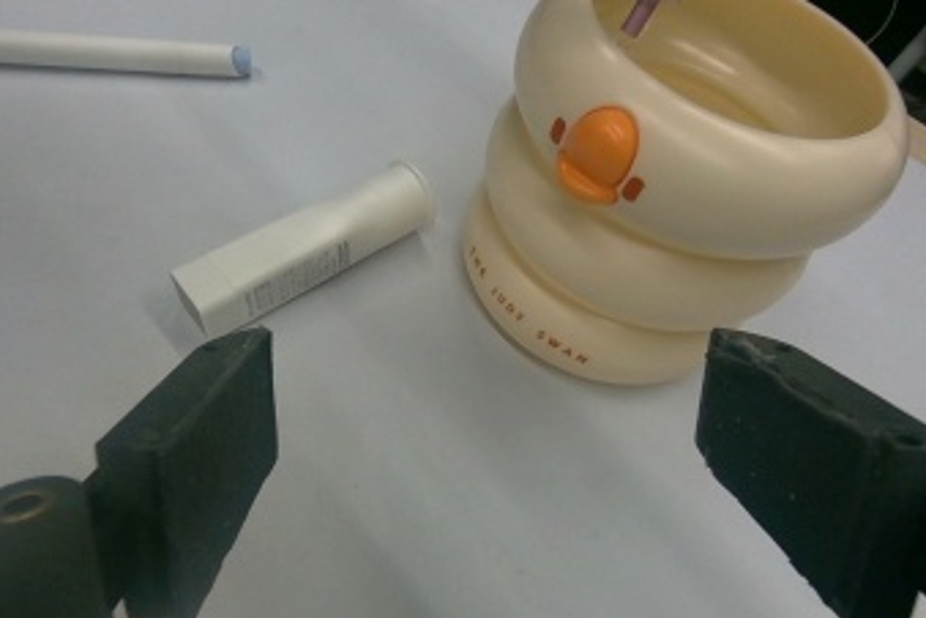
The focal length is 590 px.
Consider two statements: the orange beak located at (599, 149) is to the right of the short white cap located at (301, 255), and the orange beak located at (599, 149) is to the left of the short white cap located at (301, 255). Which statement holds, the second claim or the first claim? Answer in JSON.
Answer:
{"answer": "the first claim"}
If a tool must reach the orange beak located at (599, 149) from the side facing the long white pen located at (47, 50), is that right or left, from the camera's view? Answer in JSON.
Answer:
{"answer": "left"}
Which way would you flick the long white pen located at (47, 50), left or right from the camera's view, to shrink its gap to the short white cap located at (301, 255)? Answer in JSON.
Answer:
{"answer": "right"}
